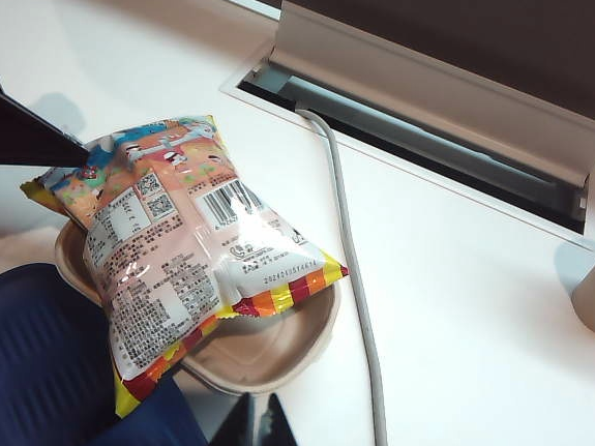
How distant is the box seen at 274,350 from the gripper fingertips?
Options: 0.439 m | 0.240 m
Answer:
0.240 m
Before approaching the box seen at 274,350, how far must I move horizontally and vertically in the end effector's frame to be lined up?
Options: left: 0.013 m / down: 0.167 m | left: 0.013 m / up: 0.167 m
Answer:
left: 0.013 m / down: 0.167 m
